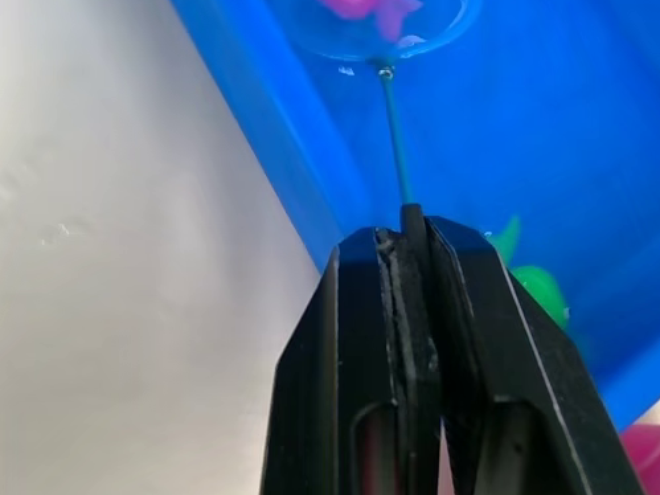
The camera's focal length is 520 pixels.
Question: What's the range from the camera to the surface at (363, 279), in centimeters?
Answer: 7.1 centimeters from the camera.

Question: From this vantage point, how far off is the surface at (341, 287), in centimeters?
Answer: About 7.0 centimeters from the camera.

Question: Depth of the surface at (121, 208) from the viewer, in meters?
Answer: Depth: 0.176 meters.

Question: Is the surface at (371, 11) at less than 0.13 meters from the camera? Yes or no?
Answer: No

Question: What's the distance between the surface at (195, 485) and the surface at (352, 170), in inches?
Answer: roughly 4.5 inches

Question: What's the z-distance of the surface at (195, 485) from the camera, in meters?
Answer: Somewhere near 0.164 meters.

